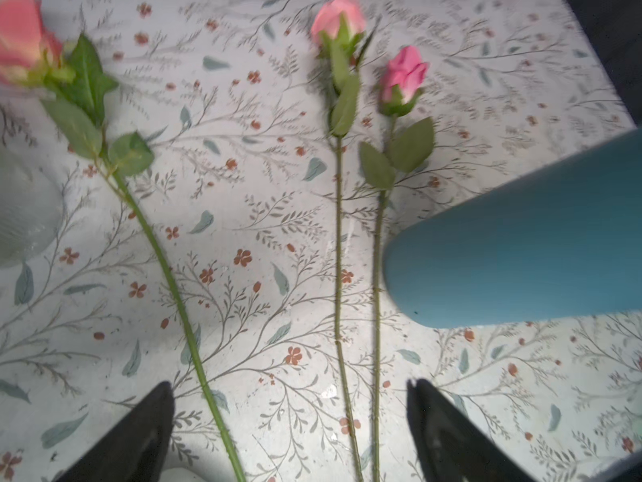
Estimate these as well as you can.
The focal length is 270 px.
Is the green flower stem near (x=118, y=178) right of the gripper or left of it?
The green flower stem near (x=118, y=178)? left.
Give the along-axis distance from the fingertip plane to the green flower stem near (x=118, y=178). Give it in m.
0.187 metres in the pointing direction.
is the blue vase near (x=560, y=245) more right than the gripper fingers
yes
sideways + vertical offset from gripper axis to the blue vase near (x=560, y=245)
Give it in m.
Aligning the claw with the blue vase near (x=560, y=245) in the end effector's frame takes 0.137 metres to the right and 0.025 metres up.
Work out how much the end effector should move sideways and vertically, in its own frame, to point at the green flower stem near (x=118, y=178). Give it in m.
Move 0.156 metres to the left and 0.025 metres up.
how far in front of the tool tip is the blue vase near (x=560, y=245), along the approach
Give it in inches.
Something like 2.3 inches.
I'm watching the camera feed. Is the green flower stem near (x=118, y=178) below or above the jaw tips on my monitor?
In the picture, the green flower stem near (x=118, y=178) is above the jaw tips.
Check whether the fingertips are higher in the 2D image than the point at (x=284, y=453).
Yes.
